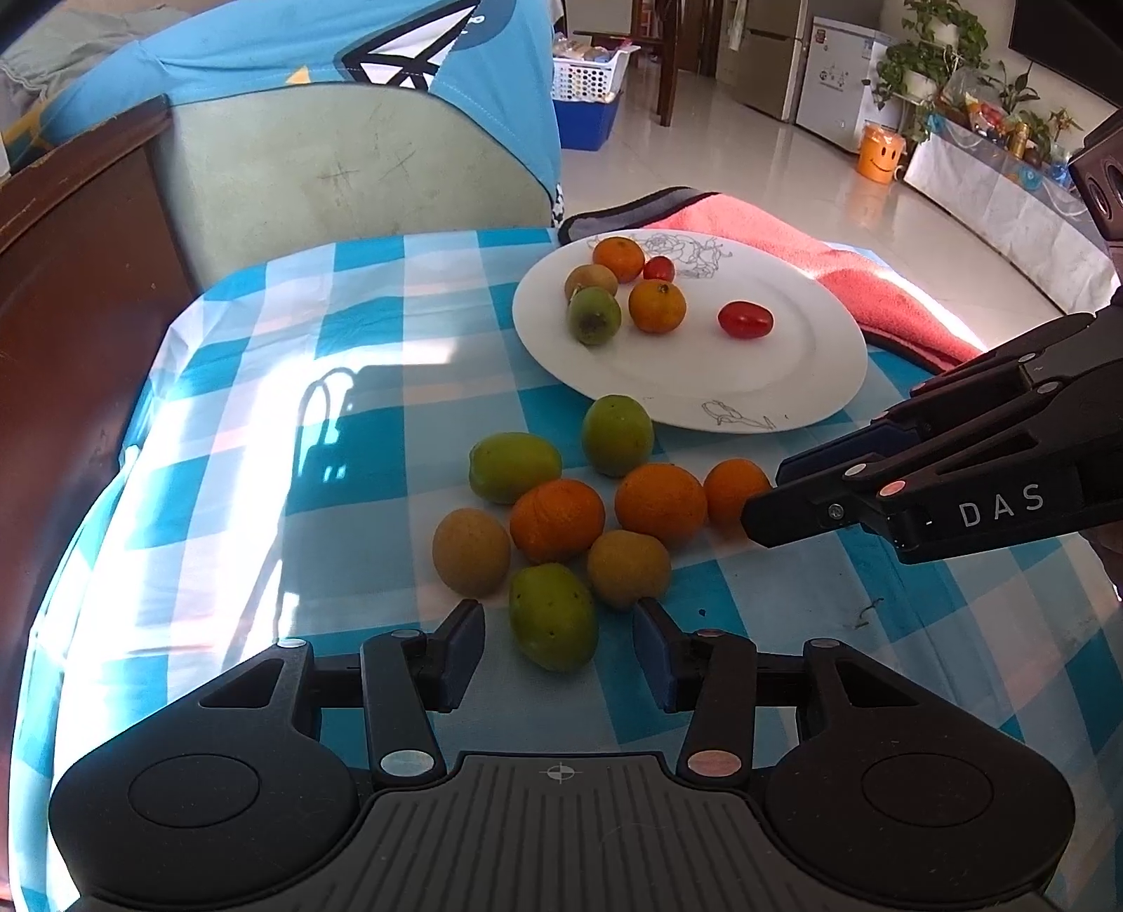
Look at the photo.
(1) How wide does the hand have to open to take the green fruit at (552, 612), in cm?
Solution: Around 2.6 cm, I'd say.
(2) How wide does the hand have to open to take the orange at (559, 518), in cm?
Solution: Around 3.3 cm, I'd say.
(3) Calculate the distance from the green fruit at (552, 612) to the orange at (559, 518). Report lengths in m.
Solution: Around 0.034 m, point to point.
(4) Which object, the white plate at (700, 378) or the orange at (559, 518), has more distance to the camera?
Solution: The white plate is more distant.
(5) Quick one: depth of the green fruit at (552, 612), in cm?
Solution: About 15.6 cm.
